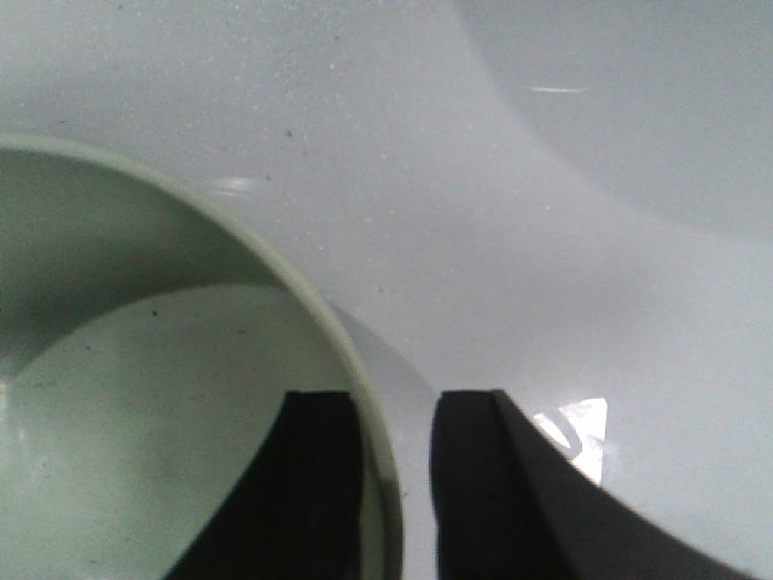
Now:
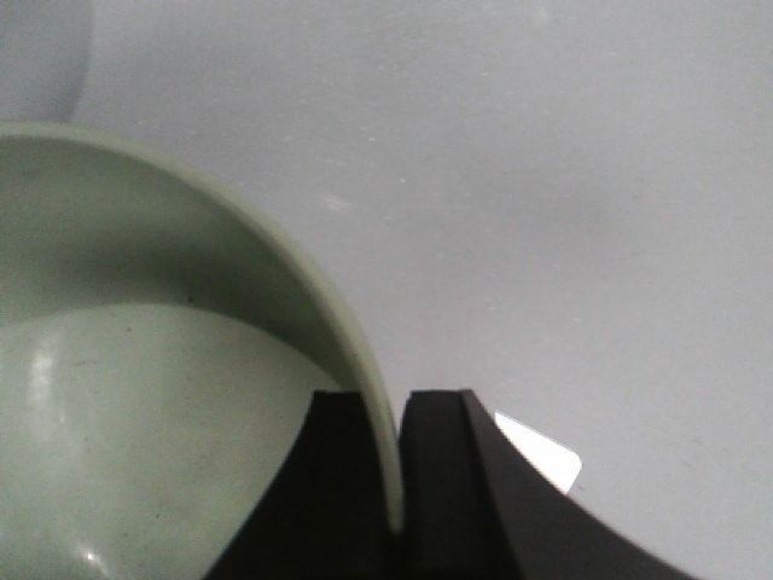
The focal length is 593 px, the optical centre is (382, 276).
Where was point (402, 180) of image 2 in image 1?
out of view
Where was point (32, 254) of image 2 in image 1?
out of view
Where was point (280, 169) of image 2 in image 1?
out of view
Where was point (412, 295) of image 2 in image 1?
out of view
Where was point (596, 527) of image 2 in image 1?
on the gripper
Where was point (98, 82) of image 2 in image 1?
out of view
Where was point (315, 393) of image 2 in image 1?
on the gripper
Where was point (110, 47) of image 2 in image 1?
out of view
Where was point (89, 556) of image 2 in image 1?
out of view
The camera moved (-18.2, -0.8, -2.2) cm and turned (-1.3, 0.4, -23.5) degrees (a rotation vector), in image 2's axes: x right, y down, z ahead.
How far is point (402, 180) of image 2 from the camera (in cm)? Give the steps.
Match in image 1: out of view, so can't triangulate
Depth ≈ 19.3 cm
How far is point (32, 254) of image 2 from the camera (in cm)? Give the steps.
Match in image 1: out of view, so can't triangulate
Depth ≈ 15.1 cm
